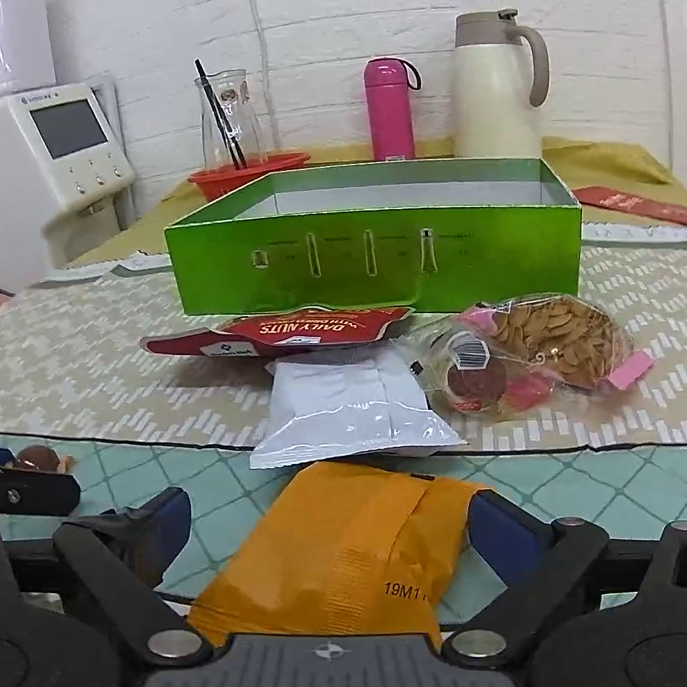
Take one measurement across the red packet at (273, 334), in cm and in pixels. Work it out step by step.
Actual size ≈ 14.5 cm
Opposite edges: (150, 352), (409, 315)
Size in the image = √((409 − 150)² + (352 − 315)²) = 262 px
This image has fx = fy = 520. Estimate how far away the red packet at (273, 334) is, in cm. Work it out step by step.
Depth = focal length × actual size / size in the image = 520 × 14.5 / 262 = 28.8 cm
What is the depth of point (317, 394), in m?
0.21
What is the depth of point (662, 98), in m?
0.63
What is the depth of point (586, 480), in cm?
18.0
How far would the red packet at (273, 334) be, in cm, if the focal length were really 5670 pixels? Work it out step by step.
Depth = focal length × actual size / size in the image = 5670 × 14.5 / 262 = 313.8 cm
